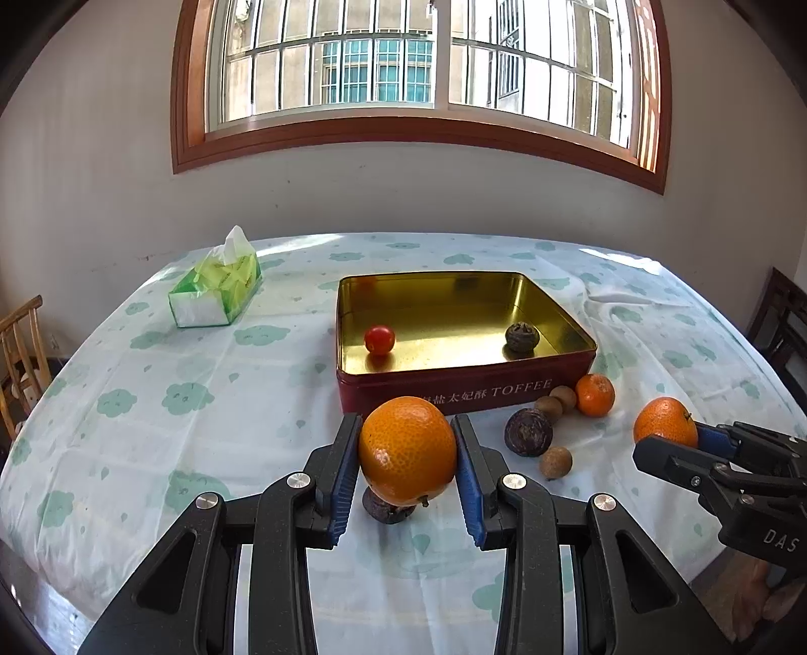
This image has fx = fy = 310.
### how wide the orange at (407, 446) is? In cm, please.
About 3.4 centimeters across.

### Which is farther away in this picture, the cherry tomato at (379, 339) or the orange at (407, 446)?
I think the cherry tomato.

